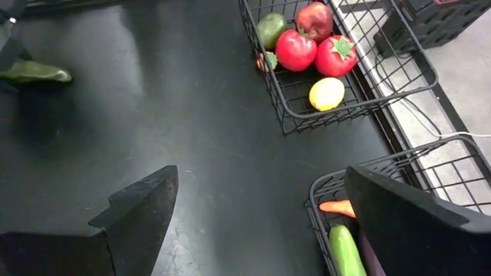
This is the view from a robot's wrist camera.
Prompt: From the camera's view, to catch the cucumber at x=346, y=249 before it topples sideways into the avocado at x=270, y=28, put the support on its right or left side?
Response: Left

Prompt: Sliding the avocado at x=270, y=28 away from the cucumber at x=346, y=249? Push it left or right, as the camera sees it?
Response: Left

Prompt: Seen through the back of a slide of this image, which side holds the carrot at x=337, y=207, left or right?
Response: Left

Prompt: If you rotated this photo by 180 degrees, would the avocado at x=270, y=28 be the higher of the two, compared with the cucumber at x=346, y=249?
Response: No

